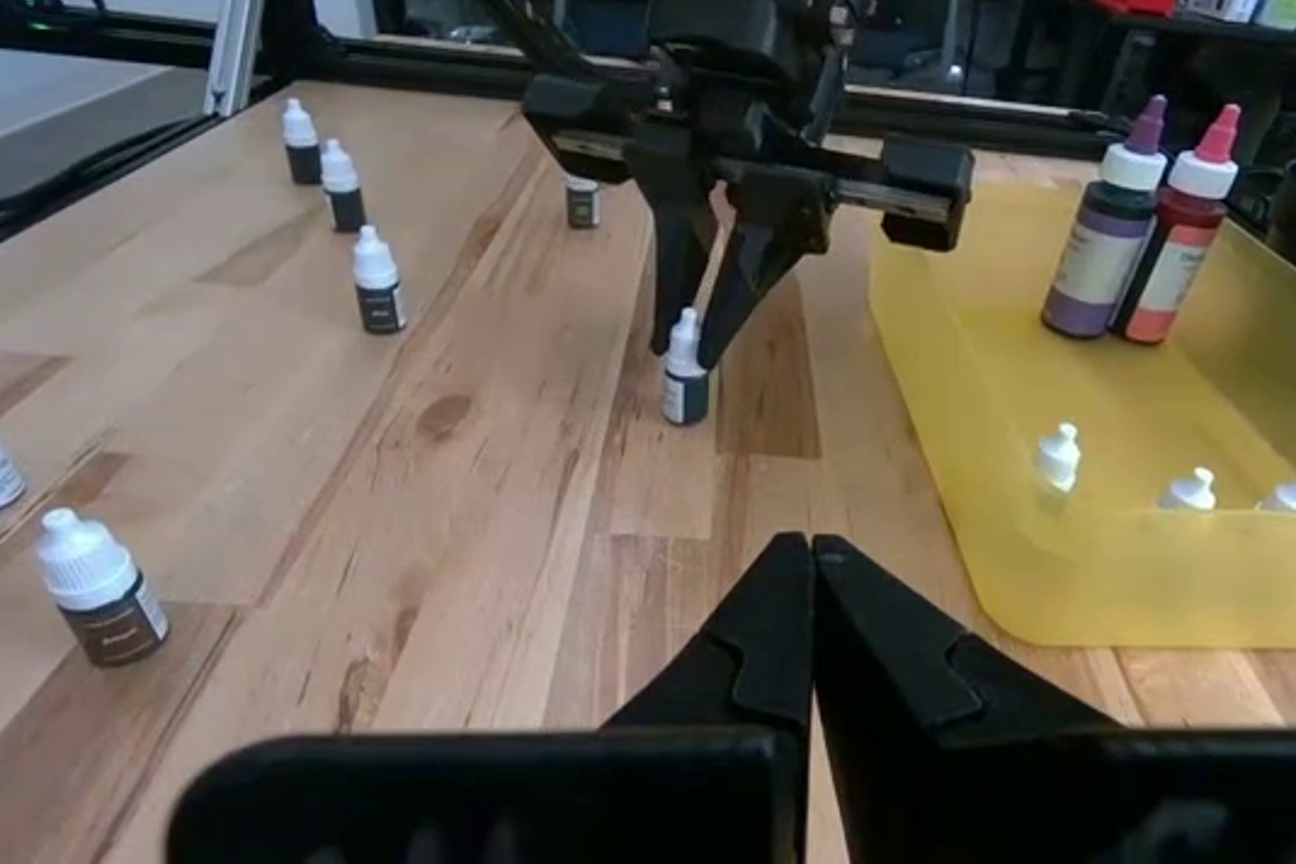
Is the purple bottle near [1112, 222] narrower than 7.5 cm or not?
Yes
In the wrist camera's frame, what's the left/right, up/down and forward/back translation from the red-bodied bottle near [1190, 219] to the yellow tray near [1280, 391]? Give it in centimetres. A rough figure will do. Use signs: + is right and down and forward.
3, 9, -3
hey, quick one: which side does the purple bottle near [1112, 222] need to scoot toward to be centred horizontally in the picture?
left
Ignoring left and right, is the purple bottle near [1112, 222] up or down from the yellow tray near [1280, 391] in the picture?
up
